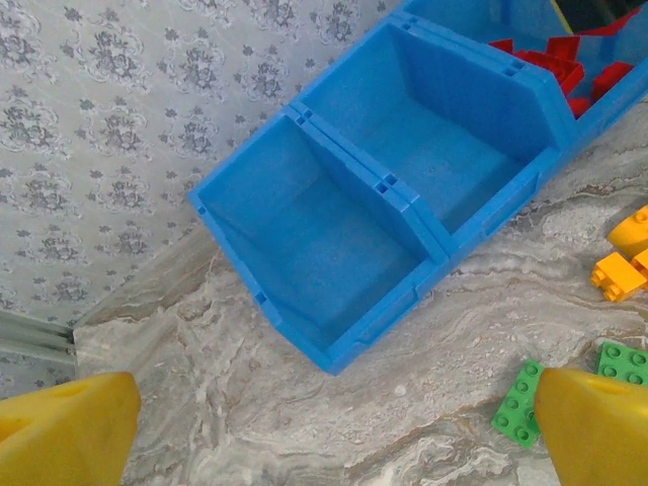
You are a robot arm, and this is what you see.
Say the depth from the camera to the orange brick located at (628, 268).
31.9 cm
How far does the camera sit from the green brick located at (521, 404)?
31.7 cm
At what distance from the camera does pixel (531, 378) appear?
32.3 cm
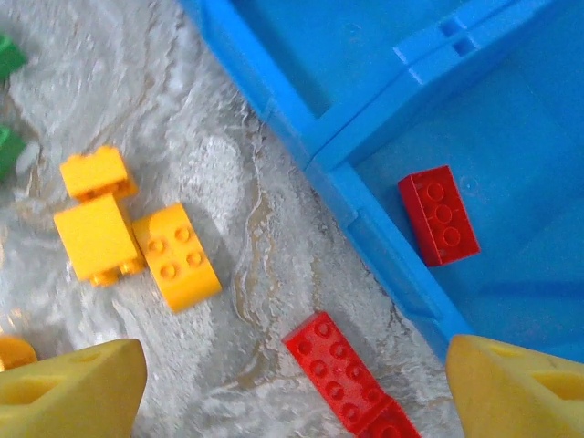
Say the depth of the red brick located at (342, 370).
21.2 cm
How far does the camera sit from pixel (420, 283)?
19.2 cm
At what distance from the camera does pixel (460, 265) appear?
25.8 cm
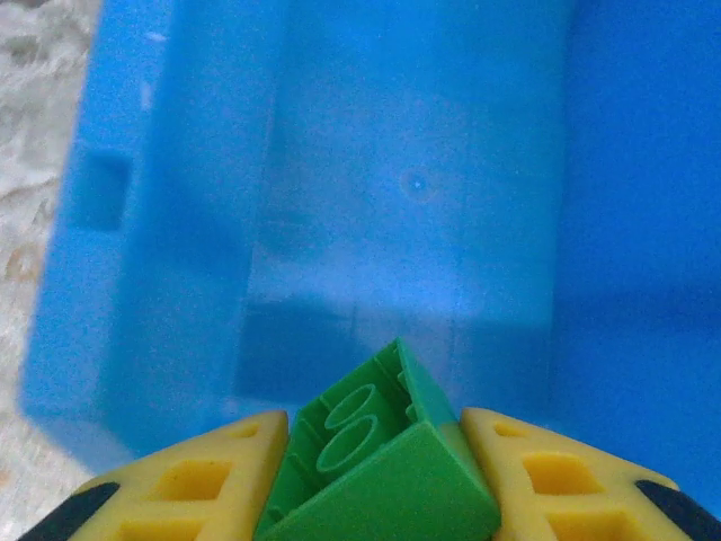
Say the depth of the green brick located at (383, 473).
6.0 cm
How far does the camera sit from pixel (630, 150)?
15.3 cm
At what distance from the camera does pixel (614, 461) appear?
6.7 cm
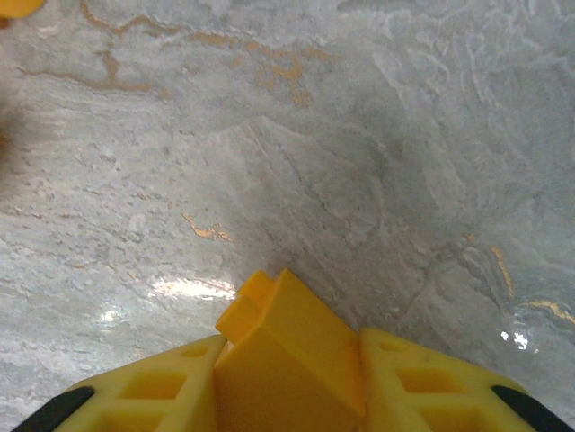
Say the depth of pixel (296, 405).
7.3 cm
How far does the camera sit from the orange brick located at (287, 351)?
7.1 cm
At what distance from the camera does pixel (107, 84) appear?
9.8 cm
